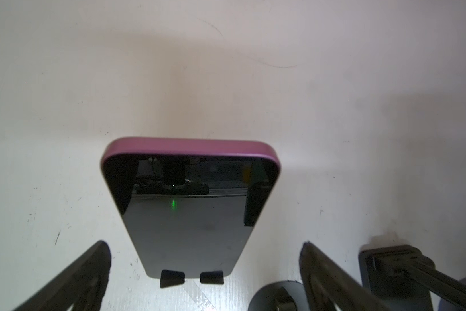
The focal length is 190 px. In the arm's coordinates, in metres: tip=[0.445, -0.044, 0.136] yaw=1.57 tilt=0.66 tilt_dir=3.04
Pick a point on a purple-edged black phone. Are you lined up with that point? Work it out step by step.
Purple-edged black phone: pixel (189, 226)
Spot straight below the gripper: (201, 242)
Offset right in the picture: about -0.007 m
Offset up in the picture: about 0.011 m
Picture right, in the arm's axes = (cos(yaw), sin(yaw)) = (cos(1.57), sin(1.57)) = (0.001, 1.000)
Picture up, in the arm's axes = (-sin(yaw), cos(yaw)) = (-1.000, 0.001)
Move = offset right * picture right + offset up * picture up = -0.007 * (0.001, 1.000) + 0.011 * (-1.000, 0.001) = (-0.011, -0.007) m
New position = tip + move = (0.445, -0.044) + (-0.011, -0.007) = (0.434, -0.051) m
Length of the move = sqrt((-0.011)^2 + (-0.007)^2) = 0.013 m
Lined up (within 0.02 m)? 0.013 < 0.02, so yes
